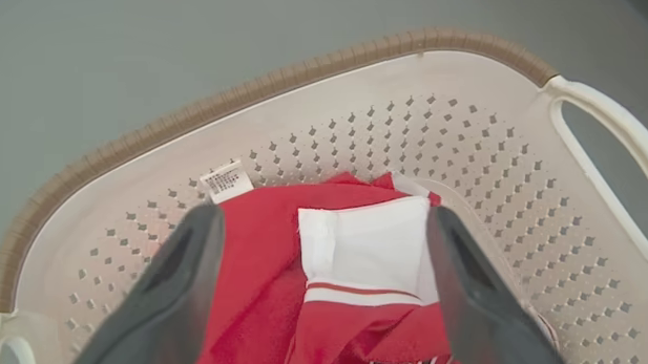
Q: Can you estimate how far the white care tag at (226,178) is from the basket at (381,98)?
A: roughly 10.1cm
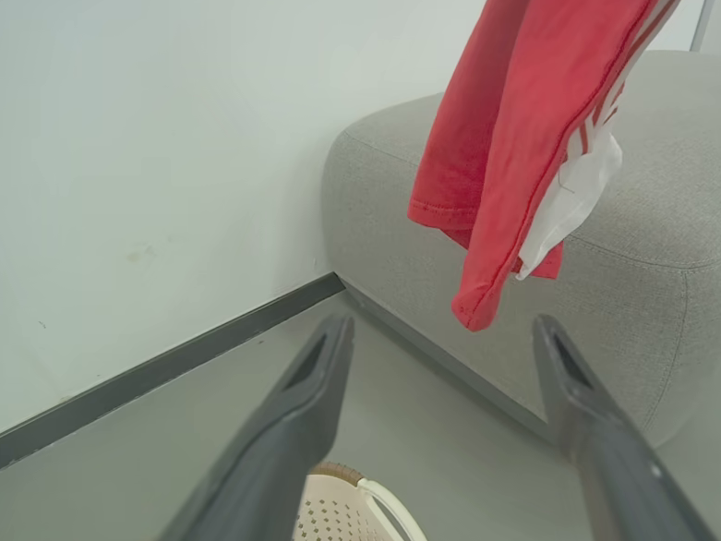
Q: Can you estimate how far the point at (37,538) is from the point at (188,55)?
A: roughly 55.9cm
